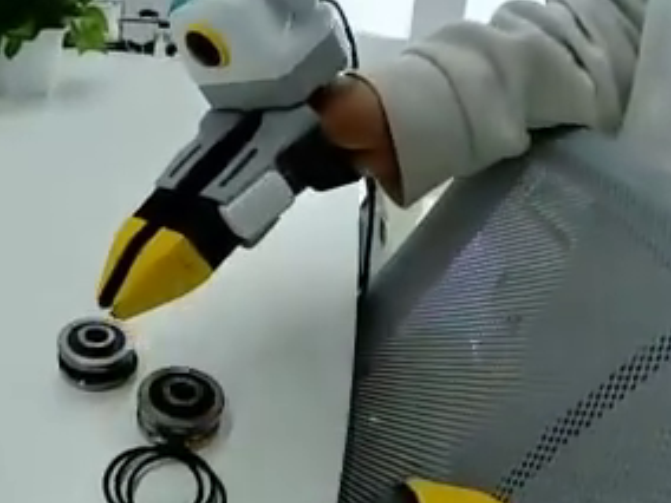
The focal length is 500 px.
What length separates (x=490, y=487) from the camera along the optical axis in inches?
7.98

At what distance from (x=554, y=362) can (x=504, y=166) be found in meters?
0.160

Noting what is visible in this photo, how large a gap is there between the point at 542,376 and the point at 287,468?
0.427ft

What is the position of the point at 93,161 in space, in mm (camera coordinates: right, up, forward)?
(-266, 104, 503)

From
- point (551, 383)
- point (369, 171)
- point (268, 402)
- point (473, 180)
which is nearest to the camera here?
point (551, 383)

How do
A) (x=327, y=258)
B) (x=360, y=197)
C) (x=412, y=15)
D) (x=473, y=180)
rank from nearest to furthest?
(x=473, y=180) < (x=327, y=258) < (x=360, y=197) < (x=412, y=15)

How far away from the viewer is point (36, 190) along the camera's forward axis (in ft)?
1.340

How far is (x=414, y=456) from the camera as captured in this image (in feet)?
0.793

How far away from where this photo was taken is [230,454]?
0.219m

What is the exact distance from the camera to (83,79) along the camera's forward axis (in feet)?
3.003

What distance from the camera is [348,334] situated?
0.332m

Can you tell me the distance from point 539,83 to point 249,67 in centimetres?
18.9

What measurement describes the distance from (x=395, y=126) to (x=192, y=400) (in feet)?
0.589

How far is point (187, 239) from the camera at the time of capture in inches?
8.52

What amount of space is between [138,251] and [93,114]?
0.561m

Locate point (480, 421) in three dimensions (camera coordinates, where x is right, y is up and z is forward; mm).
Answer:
(77, -81, 232)

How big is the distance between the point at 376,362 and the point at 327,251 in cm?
13.4

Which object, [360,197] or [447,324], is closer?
[447,324]

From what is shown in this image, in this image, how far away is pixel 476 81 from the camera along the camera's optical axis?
0.941ft

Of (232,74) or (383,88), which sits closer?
(232,74)

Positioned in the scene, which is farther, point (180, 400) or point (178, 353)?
point (178, 353)

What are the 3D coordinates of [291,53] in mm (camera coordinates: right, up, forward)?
(-16, 92, 219)

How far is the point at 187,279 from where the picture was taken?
0.222 meters
